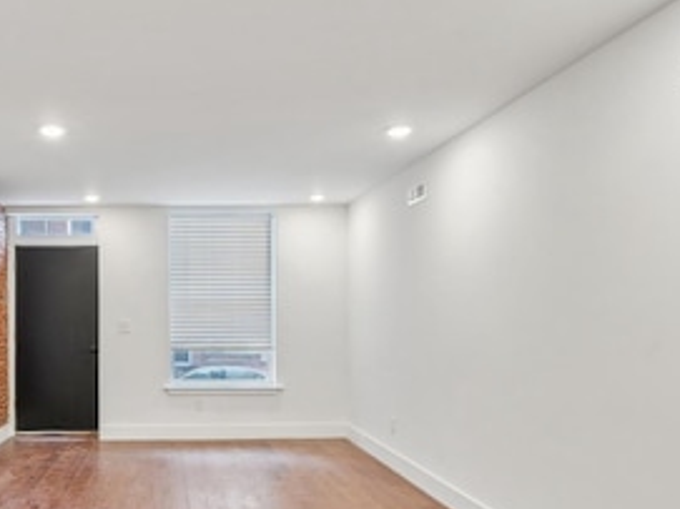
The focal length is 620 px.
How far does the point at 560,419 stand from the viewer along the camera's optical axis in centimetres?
314

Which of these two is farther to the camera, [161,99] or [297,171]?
[297,171]

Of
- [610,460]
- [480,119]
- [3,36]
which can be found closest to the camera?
[3,36]

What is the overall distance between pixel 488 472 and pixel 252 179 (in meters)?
2.82

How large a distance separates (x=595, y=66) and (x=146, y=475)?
12.4ft

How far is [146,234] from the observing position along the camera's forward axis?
5.96 meters

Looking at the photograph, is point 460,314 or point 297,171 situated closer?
point 460,314

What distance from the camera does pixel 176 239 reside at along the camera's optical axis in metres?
6.12

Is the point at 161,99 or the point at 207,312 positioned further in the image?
the point at 207,312

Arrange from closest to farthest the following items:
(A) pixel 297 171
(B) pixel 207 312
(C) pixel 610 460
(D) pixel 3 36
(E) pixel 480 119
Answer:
1. (D) pixel 3 36
2. (C) pixel 610 460
3. (E) pixel 480 119
4. (A) pixel 297 171
5. (B) pixel 207 312

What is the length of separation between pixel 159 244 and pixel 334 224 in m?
1.79

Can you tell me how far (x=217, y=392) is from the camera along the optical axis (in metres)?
6.03

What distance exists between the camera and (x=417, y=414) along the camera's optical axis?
4724 millimetres

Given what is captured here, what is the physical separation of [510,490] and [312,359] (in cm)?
308

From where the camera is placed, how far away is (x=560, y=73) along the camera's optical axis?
3.33 meters

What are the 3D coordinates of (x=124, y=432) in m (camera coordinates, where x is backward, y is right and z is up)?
(-5.68, -2.16, -1.78)

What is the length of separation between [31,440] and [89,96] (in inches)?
157

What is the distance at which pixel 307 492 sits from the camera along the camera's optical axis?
424 centimetres

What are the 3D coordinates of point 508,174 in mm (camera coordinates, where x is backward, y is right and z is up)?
(-3711, 824, 399)

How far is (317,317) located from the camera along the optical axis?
6.38m

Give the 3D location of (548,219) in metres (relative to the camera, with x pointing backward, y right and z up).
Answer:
(-3.35, 0.93, 0.14)

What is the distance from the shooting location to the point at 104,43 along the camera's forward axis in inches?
98.1

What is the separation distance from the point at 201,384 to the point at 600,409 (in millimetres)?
4027
